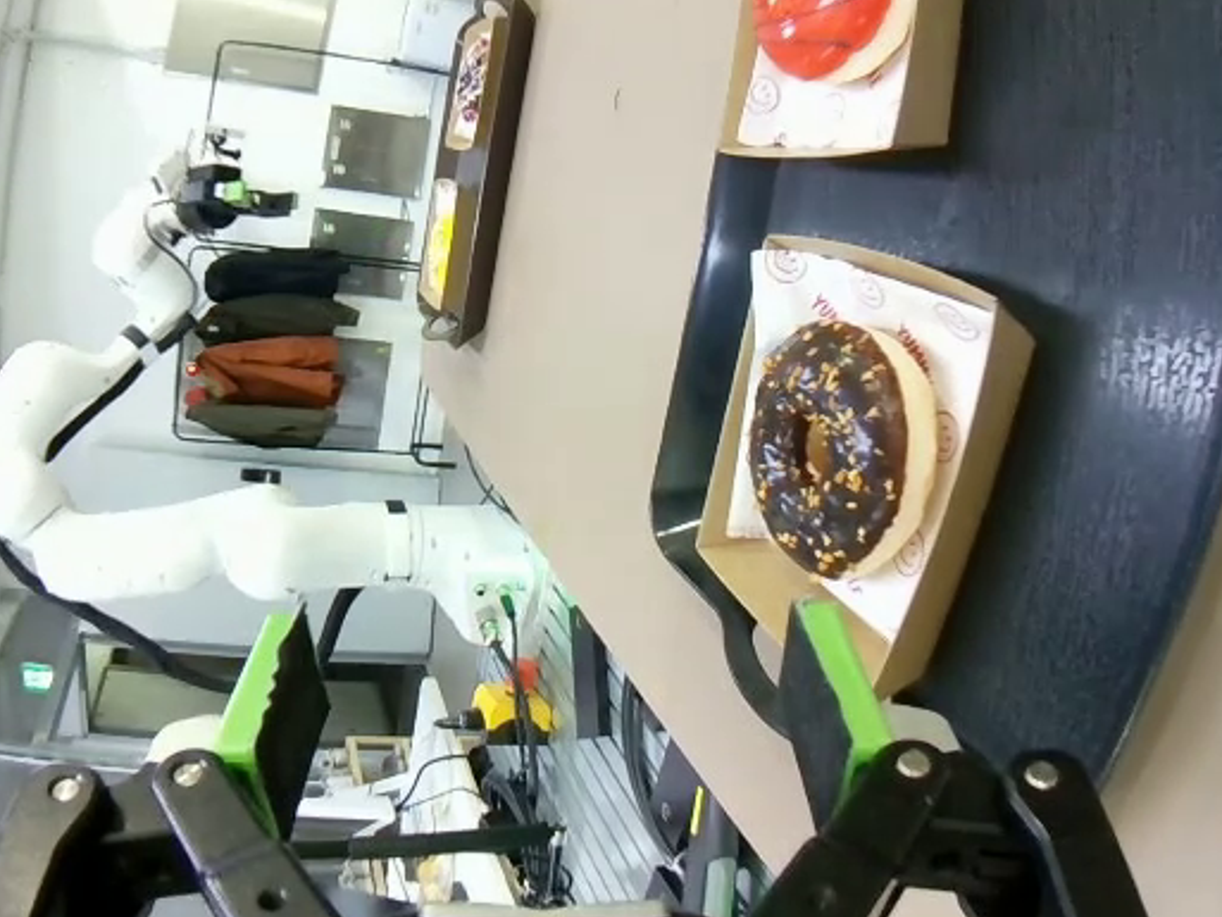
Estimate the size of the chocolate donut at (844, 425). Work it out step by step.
Real size ≈ 9.1 cm
Edge pixels: (842, 322), (842, 575)
Size in pixels = 575 − 322 = 253 px
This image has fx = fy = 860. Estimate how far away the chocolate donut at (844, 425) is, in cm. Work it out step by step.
Depth = focal length × real size ÷ size in pixels = 860 × 9.1 ÷ 253 = 30.9 cm
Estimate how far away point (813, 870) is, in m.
0.07
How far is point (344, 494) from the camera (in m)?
4.51
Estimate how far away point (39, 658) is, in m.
3.71
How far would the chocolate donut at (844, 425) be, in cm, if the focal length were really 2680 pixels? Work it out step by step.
Depth = focal length × real size ÷ size in pixels = 2680 × 9.1 ÷ 253 = 96.4 cm
